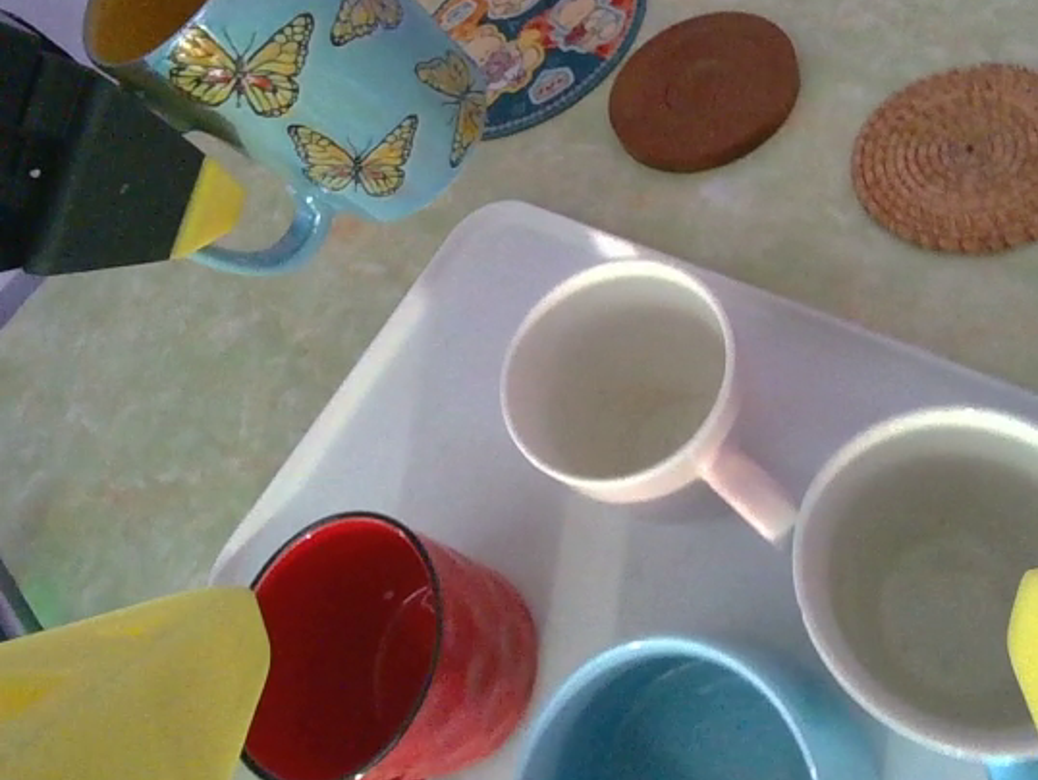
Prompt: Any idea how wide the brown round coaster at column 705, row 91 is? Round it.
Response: roughly 0.11 m

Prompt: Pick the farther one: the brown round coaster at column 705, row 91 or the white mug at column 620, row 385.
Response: the brown round coaster

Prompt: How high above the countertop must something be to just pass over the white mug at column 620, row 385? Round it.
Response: roughly 0.10 m

